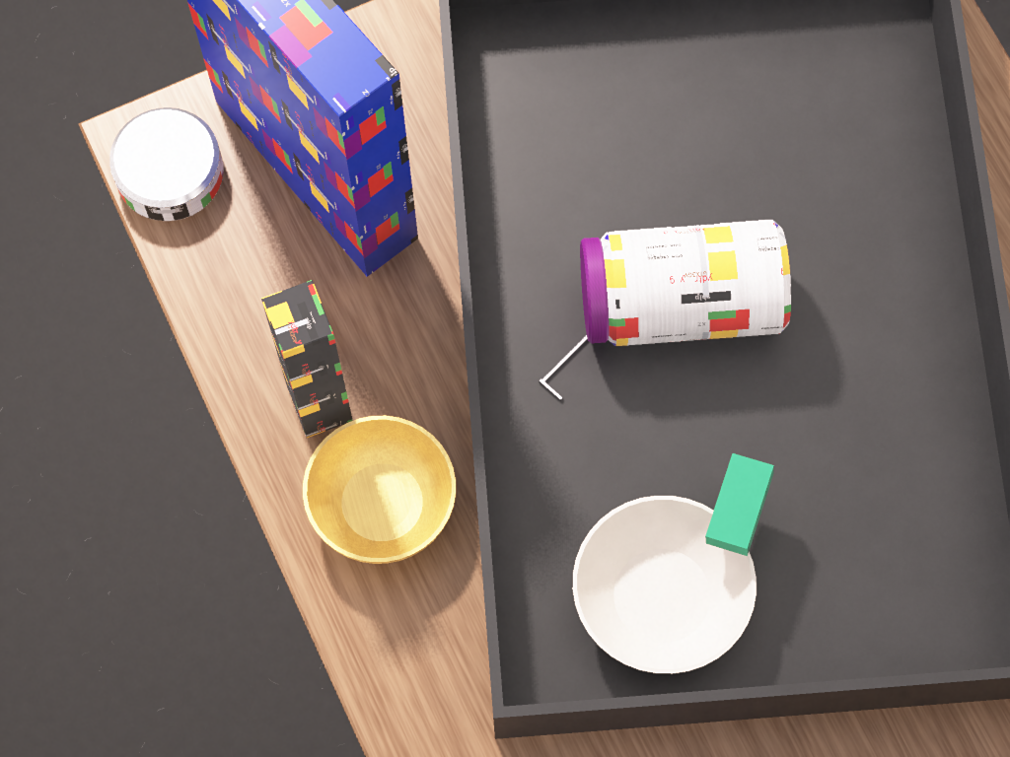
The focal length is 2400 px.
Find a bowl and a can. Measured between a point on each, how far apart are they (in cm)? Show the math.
Bowl: at (662, 586), depth: about 176.5 cm
Can: at (167, 164), depth: about 185.3 cm
Difference across the image: about 49.3 cm
Depth difference = 185.3 - 176.5 = 8.8 cm
Total distance = sqrt(difference across the image^2 + depth difference^2) = sqrt(49.3^2 + 8.8^2) = 50.1 cm
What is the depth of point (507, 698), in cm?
174.2
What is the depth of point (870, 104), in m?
1.898
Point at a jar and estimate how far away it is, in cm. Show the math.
Pixel: (685, 283)
Edges: (582, 291), (789, 275)
Size in pixels = sqrt((789 - 582)^2 + (291 - 275)^2) = 208 px
True size: about 15.3 cm
Depth = focal length * true size / size in pixels = 2400 * 15.3 / 208 = 176.5 cm
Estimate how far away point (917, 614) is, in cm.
175.9
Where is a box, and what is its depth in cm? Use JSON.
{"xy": [317, 114], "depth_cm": 164.0}
